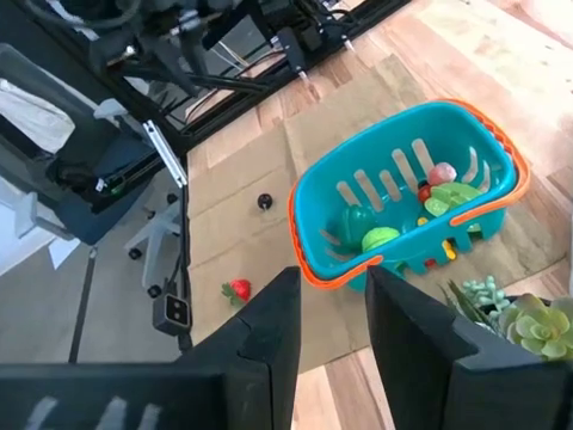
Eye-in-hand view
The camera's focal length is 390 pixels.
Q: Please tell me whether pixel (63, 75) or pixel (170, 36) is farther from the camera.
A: Pixel (63, 75).
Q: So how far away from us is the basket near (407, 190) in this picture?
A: About 497 mm.
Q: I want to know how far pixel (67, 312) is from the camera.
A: About 2453 mm.
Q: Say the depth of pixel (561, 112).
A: About 448 mm.
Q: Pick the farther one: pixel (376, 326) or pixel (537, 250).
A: Pixel (537, 250).
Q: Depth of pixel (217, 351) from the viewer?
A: About 62 mm.
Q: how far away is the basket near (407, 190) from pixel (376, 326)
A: About 428 mm.
